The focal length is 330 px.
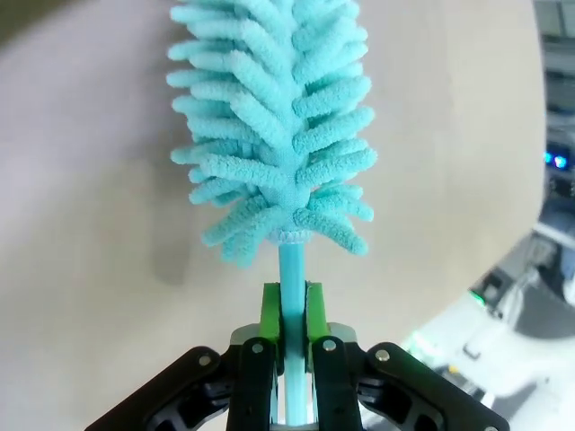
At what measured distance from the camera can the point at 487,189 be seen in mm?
326

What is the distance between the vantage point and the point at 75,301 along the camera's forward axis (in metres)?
0.186

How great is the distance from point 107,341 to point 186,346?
2.48 inches

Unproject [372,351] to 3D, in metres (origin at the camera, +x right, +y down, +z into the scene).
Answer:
(0.028, 0.044, 0.101)

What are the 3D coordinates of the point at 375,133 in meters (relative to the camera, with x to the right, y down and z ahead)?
(0.067, -0.066, 0.236)

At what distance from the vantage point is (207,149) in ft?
0.363

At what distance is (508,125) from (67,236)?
1.427 feet

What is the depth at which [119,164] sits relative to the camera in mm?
172

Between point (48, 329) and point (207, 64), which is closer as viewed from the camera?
point (207, 64)

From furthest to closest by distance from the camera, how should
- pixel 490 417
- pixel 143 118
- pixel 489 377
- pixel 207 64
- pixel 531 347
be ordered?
pixel 489 377
pixel 531 347
pixel 143 118
pixel 207 64
pixel 490 417

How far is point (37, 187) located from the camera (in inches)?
6.03

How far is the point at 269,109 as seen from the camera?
0.102 m

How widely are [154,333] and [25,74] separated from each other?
7.80 inches

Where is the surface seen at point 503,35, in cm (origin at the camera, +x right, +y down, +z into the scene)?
(23.6, -20.2, 25.8)

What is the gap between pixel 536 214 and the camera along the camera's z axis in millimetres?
419

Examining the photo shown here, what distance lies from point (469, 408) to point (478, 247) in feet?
1.130

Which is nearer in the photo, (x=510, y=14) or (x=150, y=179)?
(x=150, y=179)

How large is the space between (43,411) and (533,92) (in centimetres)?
64.9

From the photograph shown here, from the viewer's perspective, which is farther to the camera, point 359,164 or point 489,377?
point 489,377

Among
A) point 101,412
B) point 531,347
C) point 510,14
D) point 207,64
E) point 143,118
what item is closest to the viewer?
point 207,64

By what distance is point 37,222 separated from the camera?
0.159 meters

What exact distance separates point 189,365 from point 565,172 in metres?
1.651

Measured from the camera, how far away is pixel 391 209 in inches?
10.64
